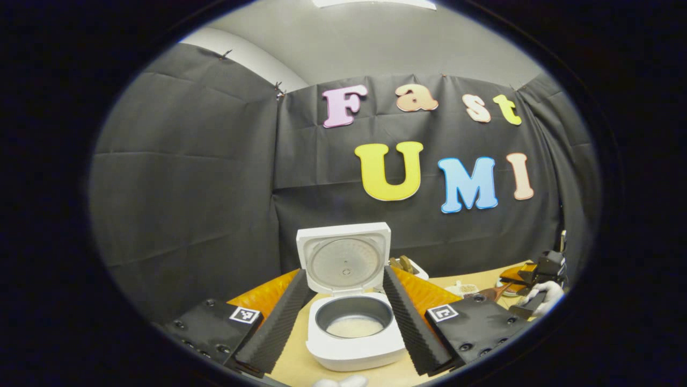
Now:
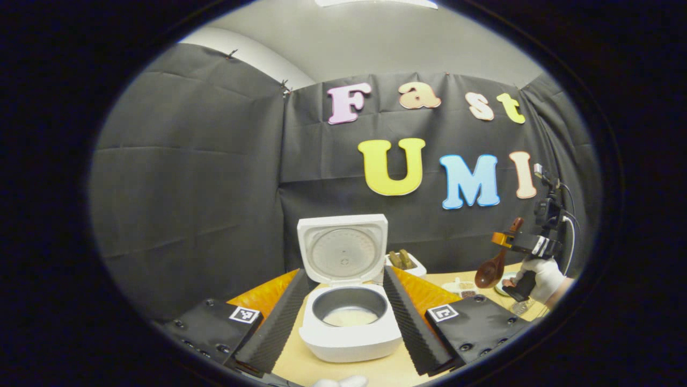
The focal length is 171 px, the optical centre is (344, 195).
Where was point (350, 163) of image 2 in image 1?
[347, 167]
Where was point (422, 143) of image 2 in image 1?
[419, 146]
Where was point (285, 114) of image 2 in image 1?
[279, 118]
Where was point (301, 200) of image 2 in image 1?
[296, 207]
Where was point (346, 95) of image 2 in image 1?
[342, 97]
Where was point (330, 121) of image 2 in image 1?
[326, 125]
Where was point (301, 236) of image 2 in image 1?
[301, 247]
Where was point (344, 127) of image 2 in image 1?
[339, 130]
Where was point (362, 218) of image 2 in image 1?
[364, 227]
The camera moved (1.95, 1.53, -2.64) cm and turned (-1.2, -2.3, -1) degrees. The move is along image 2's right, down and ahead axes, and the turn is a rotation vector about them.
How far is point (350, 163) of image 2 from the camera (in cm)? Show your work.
Same point in image 1: (347, 167)
Lens distortion: small
Corrected for the turn = (347, 167) rotated by (1.2, 2.3, 1) degrees = (354, 163)
Disparity in x = 354 − 350 = 4 px, too small to triangulate
Estimated depth ≈ 96.4 cm
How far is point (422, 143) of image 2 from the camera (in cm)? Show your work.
Same point in image 1: (419, 146)
Lens distortion: too large to triangulate
Estimated depth ≈ 83.1 cm
